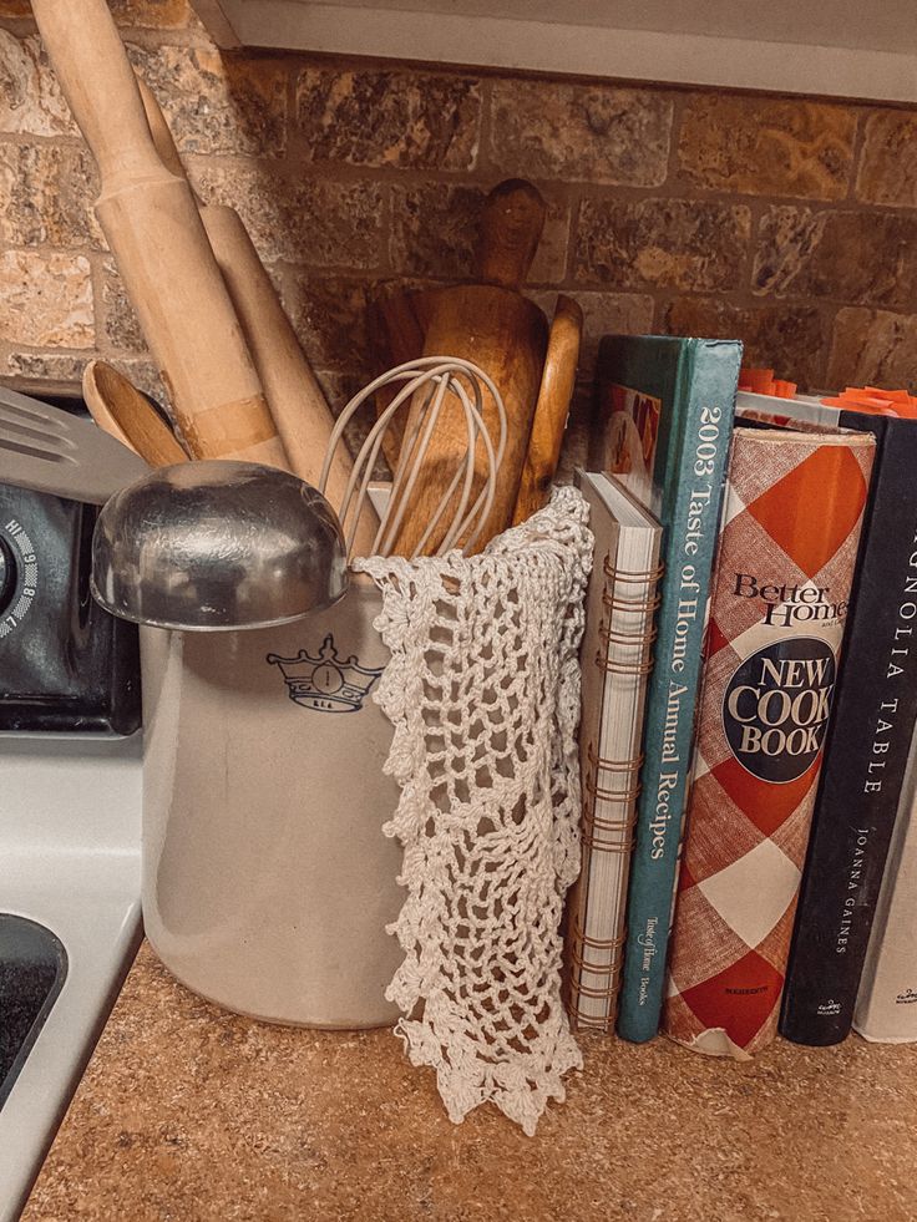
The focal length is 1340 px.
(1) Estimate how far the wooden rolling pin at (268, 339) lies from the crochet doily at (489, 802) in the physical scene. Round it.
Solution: around 0.24 m
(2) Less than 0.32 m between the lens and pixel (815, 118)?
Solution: no
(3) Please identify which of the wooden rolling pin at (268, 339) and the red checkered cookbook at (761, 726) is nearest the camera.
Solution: the red checkered cookbook
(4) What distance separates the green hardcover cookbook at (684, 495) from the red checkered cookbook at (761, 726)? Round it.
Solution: around 0.09 m
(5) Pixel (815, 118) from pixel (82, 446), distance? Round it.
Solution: around 0.42 m
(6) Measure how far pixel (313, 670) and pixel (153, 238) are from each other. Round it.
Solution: around 0.18 m
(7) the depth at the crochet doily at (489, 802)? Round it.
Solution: around 0.51 m
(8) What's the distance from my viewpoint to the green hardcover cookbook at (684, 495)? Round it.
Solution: around 0.49 m
